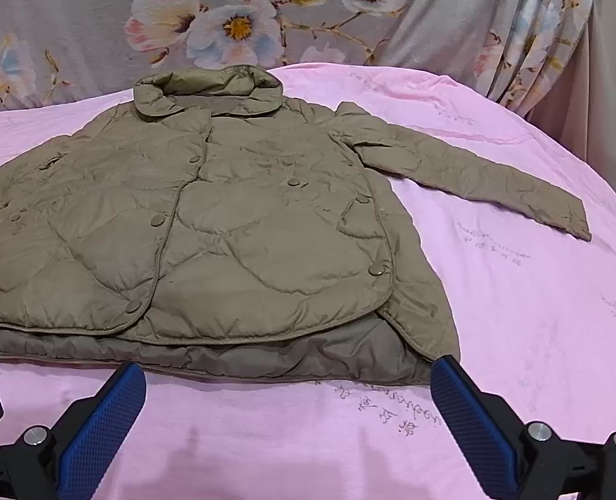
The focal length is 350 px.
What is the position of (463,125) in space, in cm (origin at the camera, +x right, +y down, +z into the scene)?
(32.2, -25.7, 63.6)

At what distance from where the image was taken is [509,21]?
582 millimetres

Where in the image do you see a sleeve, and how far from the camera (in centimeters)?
[467, 174], 44.8 centimeters

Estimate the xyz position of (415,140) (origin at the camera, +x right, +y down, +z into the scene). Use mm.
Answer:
(166, -168, 501)

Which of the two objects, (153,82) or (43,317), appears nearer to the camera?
(43,317)

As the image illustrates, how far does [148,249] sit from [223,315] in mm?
90

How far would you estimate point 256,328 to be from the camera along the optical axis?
22.0 cm

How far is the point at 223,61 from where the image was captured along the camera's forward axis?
0.704 metres

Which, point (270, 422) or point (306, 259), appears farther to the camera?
point (306, 259)

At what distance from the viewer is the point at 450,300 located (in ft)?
0.943

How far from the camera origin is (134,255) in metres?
0.251

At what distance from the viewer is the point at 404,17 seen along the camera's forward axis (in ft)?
2.111

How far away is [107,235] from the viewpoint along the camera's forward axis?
262 mm

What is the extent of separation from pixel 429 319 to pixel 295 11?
0.696m

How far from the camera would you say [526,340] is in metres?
0.256

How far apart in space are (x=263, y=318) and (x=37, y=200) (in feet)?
1.106

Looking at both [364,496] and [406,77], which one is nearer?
[364,496]

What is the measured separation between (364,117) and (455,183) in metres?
0.186
